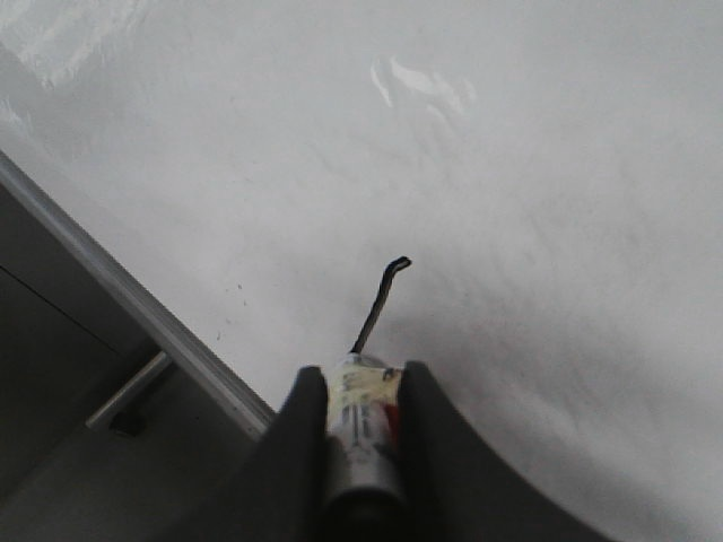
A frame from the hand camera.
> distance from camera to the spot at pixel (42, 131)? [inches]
13.1
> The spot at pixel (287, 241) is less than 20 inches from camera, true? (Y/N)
Y
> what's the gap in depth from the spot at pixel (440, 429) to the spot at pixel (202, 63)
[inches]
5.8
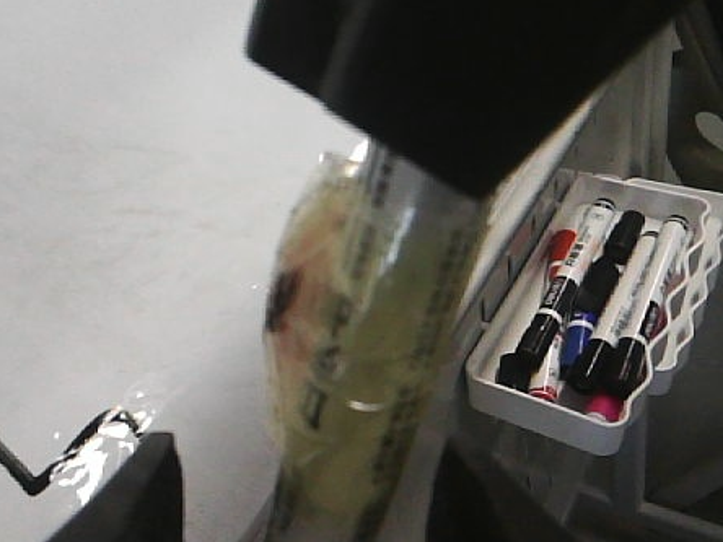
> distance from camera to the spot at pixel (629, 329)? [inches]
17.7
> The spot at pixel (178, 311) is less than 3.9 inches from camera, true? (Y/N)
N
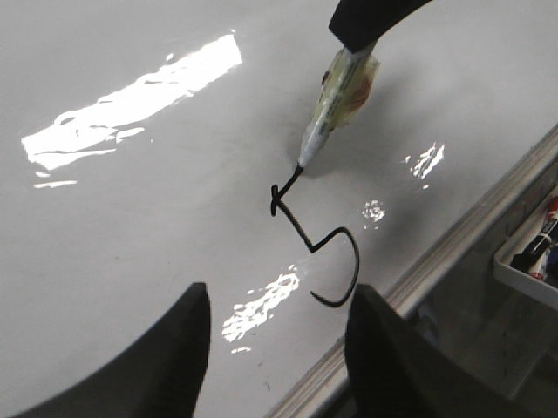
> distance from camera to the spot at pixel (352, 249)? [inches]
11.0
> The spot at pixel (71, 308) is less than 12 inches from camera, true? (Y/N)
Y
